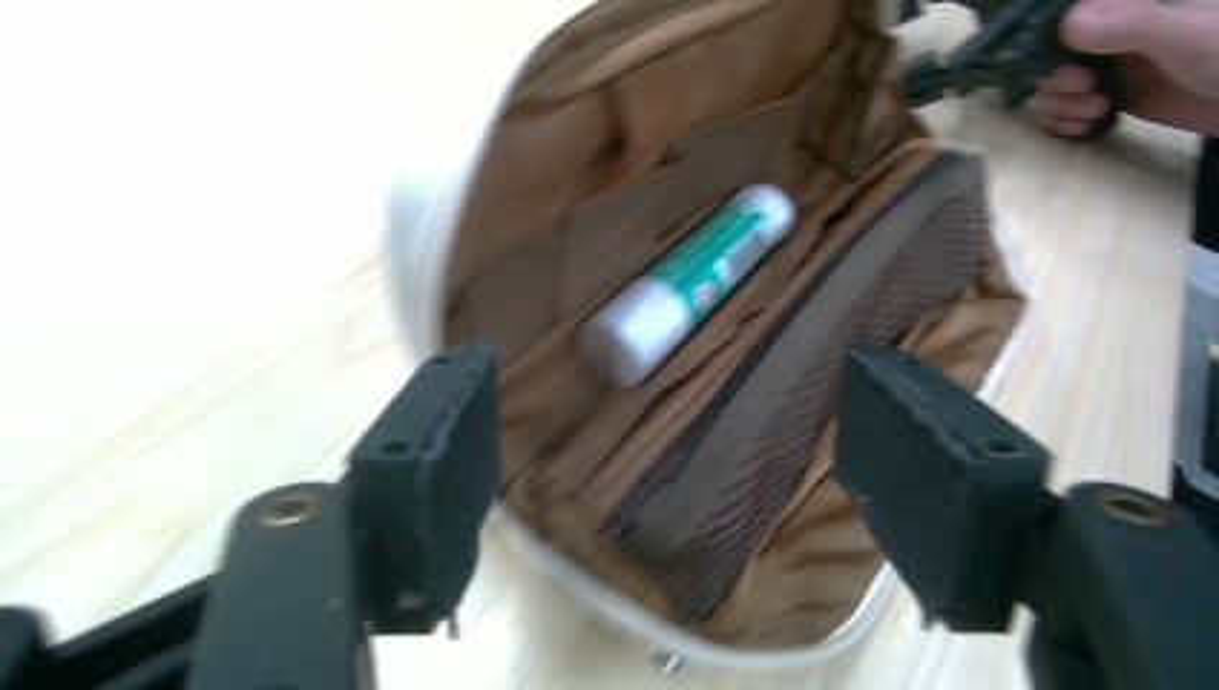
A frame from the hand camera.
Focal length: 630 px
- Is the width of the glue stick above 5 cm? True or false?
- false
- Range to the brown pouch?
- 16.3 cm
